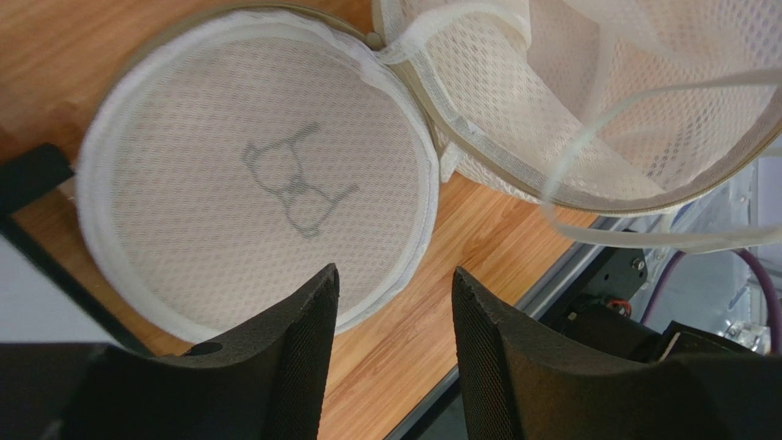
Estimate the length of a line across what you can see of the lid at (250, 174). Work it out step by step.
True size ≈ 15.8 cm
Endpoints: (76, 185), (438, 164)
Size in the image = √((438 − 76)² + (185 − 164)²) = 363 px
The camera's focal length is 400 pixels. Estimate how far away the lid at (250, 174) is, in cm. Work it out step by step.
Depth = focal length × true size ÷ size in the image = 400 × 15.8 ÷ 363 = 17.4 cm
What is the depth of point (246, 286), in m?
0.19
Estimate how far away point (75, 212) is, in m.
0.15
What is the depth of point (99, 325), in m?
0.14
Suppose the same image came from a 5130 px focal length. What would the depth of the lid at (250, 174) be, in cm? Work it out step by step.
Depth = focal length × true size ÷ size in the image = 5130 × 15.8 ÷ 363 = 223.3 cm
